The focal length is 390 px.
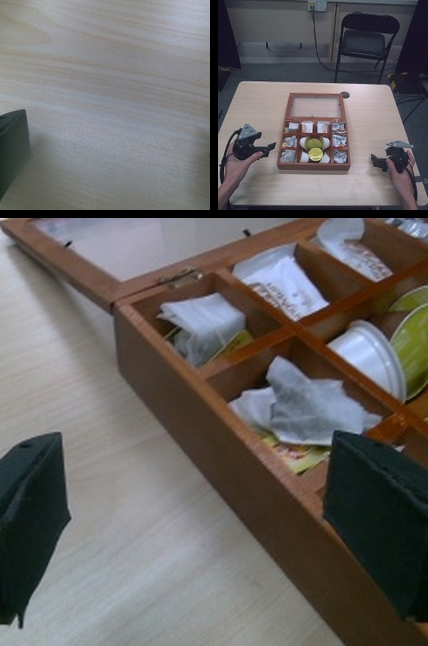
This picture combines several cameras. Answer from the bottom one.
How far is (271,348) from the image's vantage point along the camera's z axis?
0.612 ft

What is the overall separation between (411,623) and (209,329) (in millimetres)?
143

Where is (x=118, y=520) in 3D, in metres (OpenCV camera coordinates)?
(-0.045, 0.042, 0.178)

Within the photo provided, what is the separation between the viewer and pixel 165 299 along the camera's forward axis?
205 mm

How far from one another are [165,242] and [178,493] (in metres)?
0.224

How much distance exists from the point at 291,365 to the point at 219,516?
0.080m

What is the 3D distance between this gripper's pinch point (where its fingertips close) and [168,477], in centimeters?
8.5

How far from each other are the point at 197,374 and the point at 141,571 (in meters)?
0.090

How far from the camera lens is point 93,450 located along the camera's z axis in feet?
0.651

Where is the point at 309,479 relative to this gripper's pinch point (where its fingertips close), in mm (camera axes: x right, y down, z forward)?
(41, 10, 32)

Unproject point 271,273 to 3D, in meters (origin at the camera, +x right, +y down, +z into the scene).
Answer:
(0.034, -0.095, 0.239)

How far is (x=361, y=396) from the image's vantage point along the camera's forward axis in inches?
7.00

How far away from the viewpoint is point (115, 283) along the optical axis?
0.686 feet

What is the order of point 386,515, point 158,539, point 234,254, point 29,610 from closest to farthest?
point 386,515 → point 29,610 → point 158,539 → point 234,254

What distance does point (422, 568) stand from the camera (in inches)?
2.83

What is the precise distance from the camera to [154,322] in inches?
8.03

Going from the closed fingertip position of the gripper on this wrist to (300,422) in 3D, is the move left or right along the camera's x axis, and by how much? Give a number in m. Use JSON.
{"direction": "right", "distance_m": 0.041}

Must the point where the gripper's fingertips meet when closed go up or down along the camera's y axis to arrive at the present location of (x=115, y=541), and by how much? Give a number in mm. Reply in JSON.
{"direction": "down", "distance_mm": 43}

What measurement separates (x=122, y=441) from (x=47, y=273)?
16.9 centimetres

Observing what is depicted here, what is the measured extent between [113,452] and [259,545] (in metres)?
0.086

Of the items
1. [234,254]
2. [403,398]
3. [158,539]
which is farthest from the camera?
[234,254]

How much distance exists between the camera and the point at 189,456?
0.201m

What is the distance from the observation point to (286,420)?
0.170 m

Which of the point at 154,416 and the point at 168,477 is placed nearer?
the point at 168,477

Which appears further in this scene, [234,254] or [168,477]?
[234,254]

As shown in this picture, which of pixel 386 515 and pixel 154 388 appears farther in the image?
pixel 154 388

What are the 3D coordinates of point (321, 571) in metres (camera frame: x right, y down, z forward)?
(0.039, 0.052, 0.150)
